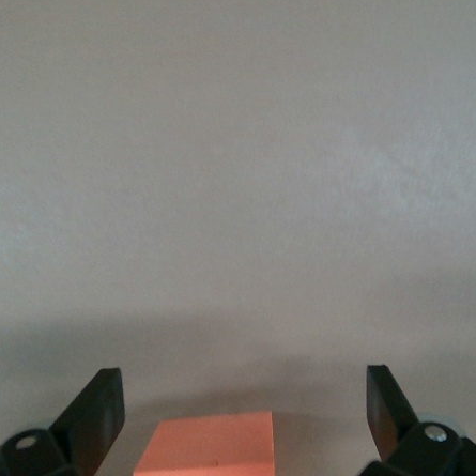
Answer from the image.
Along the gripper's own axes, the orange block is offset from the fingertips by 2.0cm left, 4.9cm down and 2.6cm forward.
